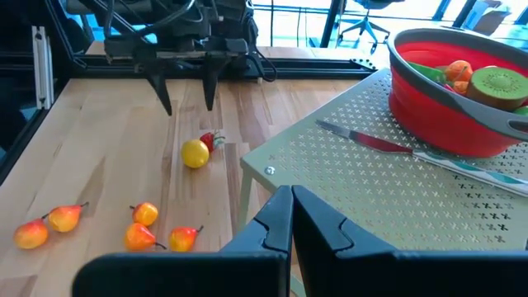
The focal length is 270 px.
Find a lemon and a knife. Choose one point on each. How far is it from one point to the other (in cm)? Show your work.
Lemon: at (195, 152), depth ~ 41.3 cm
Knife: at (514, 185), depth ~ 26.3 cm
Offset across the image ~ 36.0 cm
Depth offset = 41.3 - 26.3 = 15.0 cm
Distance = sqrt(offset across the image**2 + depth offset**2) = sqrt(36.0**2 + 15.0**2) = 39.0 cm
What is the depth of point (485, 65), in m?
0.34
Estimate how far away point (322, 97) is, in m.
0.63
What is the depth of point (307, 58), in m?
0.75
